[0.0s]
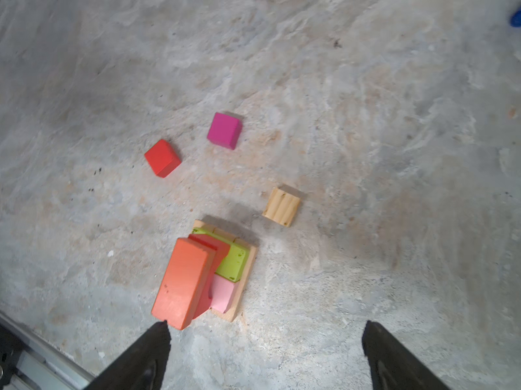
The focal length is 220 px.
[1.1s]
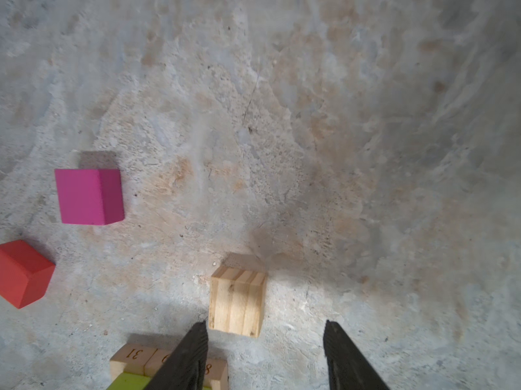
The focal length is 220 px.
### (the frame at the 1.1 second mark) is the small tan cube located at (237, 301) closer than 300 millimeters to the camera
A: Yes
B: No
A

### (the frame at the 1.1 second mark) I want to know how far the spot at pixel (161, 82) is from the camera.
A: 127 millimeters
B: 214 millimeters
A

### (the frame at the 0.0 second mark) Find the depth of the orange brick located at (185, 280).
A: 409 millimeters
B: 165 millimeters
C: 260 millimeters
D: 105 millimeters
B

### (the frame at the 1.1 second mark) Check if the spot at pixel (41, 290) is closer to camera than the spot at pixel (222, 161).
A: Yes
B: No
B

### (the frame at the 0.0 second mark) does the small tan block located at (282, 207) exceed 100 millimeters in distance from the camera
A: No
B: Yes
B

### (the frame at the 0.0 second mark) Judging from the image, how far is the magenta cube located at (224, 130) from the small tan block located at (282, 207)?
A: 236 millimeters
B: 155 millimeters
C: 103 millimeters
C

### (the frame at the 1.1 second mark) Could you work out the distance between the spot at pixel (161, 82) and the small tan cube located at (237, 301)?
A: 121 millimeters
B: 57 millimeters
A

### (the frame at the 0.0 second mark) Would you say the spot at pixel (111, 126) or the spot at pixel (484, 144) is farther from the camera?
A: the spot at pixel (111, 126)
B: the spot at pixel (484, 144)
A

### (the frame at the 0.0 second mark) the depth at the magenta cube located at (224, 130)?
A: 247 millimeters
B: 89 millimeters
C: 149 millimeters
A

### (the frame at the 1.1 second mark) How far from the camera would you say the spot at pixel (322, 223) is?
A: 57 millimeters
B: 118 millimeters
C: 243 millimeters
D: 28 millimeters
B

